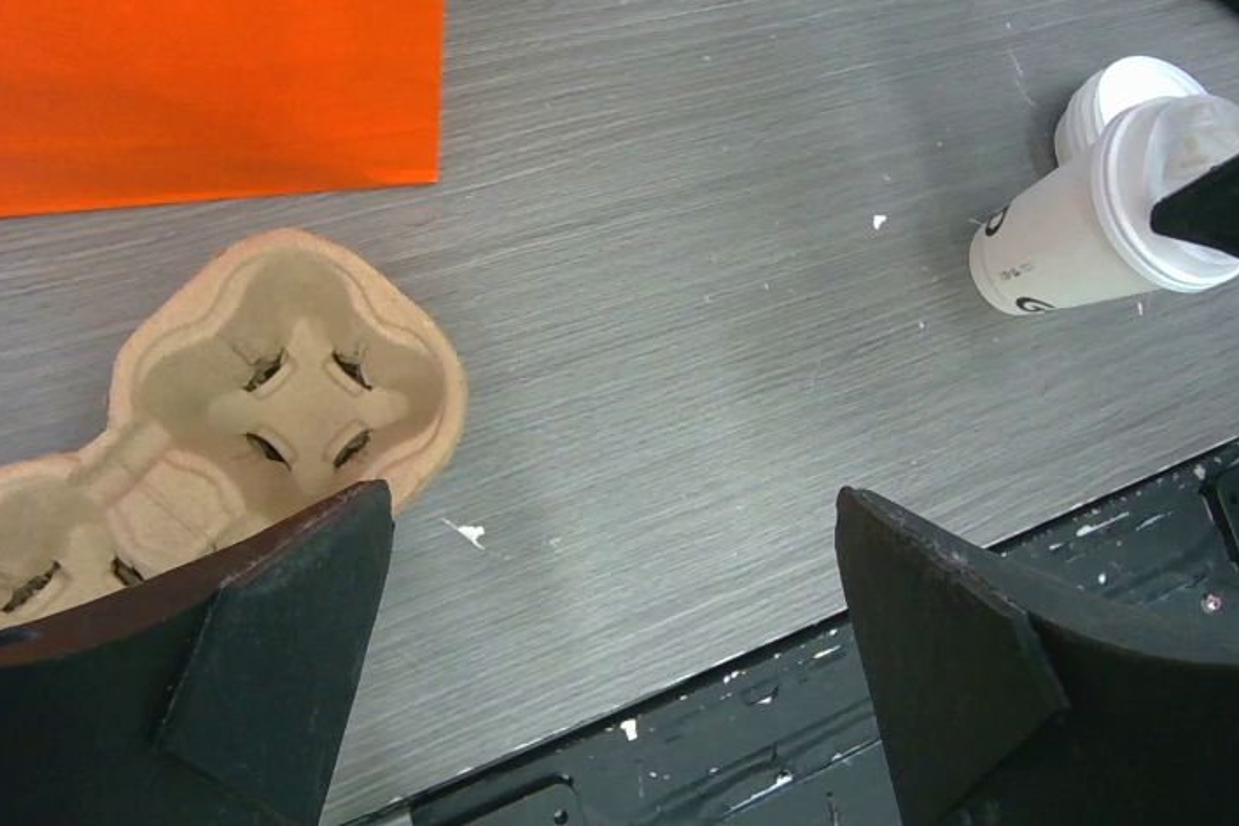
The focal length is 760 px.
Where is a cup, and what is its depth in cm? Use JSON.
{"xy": [1070, 249], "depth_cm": 35.9}
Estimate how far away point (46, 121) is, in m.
0.261
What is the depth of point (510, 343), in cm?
36.5
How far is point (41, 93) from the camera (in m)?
0.247
